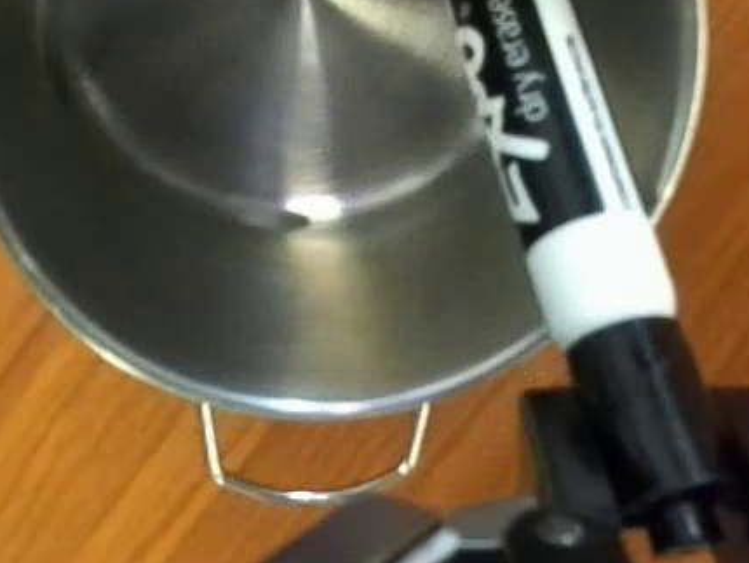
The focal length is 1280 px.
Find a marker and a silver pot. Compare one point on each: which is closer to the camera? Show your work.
Marker: at (600, 272), depth: about 15.6 cm
Silver pot: at (211, 107), depth: about 22.5 cm
Compare the depths: 15.6 < 22.5
Closer: marker
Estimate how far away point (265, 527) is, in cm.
26.8
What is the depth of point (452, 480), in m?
0.268
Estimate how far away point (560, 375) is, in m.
0.257
